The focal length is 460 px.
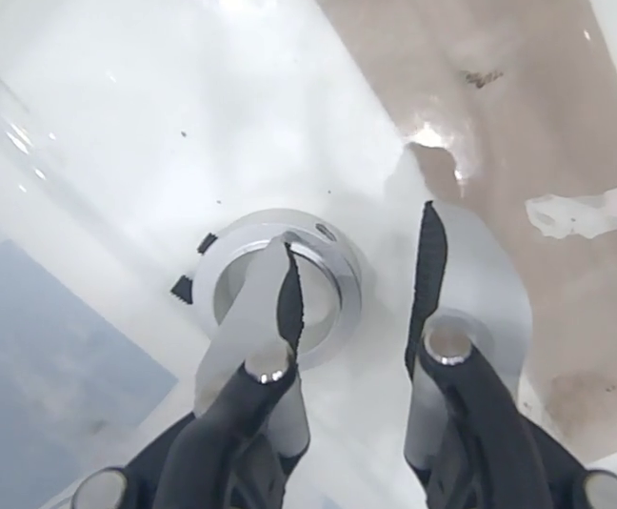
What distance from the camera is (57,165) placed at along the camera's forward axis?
13.8 centimetres

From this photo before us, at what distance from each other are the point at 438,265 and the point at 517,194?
0.043 meters

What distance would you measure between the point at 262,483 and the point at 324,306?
0.071m

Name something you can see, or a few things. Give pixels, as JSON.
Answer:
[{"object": "silver ring", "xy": [348, 277]}, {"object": "clear bin", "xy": [40, 53]}]

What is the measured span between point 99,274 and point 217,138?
6.0 cm

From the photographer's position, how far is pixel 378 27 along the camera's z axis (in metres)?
0.113

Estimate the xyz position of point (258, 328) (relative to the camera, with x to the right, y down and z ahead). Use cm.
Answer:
(-1.0, 1.6, 9.9)

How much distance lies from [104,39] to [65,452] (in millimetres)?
155

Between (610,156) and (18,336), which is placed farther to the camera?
(18,336)

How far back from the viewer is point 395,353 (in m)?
0.151

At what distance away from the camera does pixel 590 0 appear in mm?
104

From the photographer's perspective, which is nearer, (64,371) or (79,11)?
(79,11)

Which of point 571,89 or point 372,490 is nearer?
point 571,89

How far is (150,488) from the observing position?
75 millimetres

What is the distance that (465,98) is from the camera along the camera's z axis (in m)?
0.117

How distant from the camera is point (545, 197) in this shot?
0.407 feet

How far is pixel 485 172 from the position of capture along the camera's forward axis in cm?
12.4

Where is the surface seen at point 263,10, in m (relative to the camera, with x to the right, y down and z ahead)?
(-0.011, -0.061, 0.115)
